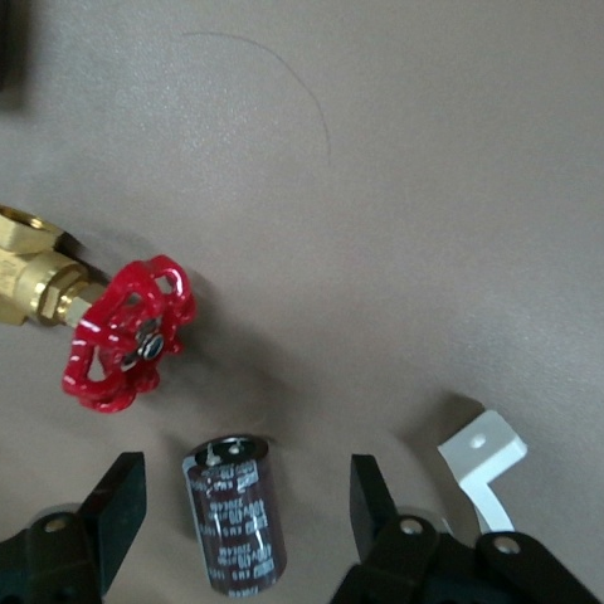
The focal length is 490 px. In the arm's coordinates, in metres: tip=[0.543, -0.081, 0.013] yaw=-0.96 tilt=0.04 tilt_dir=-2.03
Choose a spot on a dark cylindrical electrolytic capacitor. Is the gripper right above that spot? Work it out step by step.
Dark cylindrical electrolytic capacitor: pixel (237, 514)
Where the gripper would land: (246, 491)
Offset right in the picture ≈ -0.003 m
Offset up in the picture ≈ -0.003 m
Picture right, in the arm's axes = (cos(yaw), sin(yaw)) = (cos(-0.96), sin(-0.96)) = (0.574, -0.819)
Picture up, in the arm's axes = (-sin(yaw), cos(yaw)) = (0.819, 0.574)
Move = offset right × picture right + offset up × picture up = -0.003 × (0.574, -0.819) + (-0.003) × (0.819, 0.574) = (-0.004, 0.001) m
New position = tip + move = (0.543, -0.081) + (-0.004, 0.001) = (0.539, -0.080) m
Distance to move = √((-0.004)² + 0.001²) = 0.004 m
Lined up (within 0.02 m)? 0.004 < 0.02, so yes
